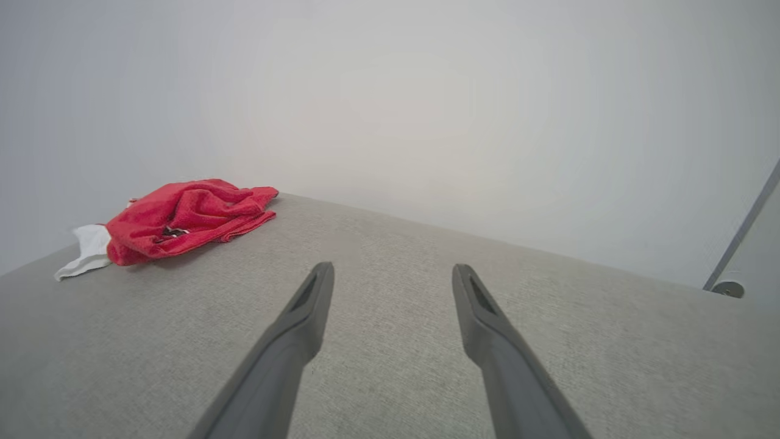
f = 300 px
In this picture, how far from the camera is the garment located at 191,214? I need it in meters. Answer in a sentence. The camera is separated from the garment located at 191,214 by 0.363 m.
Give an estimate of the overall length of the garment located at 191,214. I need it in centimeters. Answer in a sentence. The span of the garment located at 191,214 along its longest direction is 21.6 cm.
